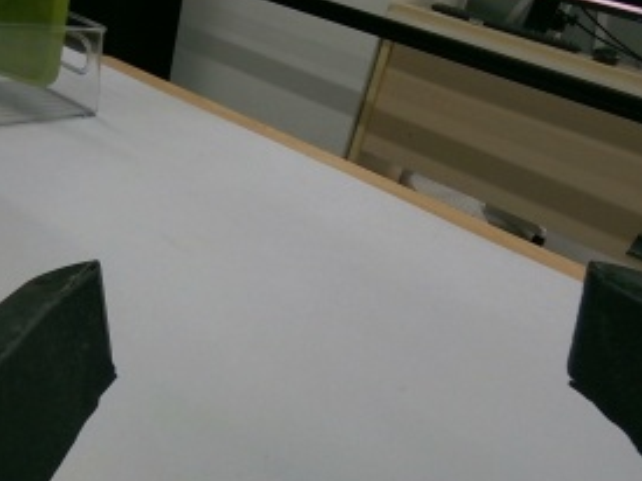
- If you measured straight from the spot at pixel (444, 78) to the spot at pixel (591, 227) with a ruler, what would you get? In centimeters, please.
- 55 centimeters
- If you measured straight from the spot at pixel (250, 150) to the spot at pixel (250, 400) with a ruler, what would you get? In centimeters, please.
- 29 centimeters
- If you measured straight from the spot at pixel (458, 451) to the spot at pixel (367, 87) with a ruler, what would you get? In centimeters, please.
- 141 centimeters
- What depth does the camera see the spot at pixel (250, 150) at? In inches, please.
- 18 inches
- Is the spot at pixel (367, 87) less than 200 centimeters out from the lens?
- yep
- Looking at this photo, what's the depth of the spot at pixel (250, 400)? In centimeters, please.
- 20 centimeters
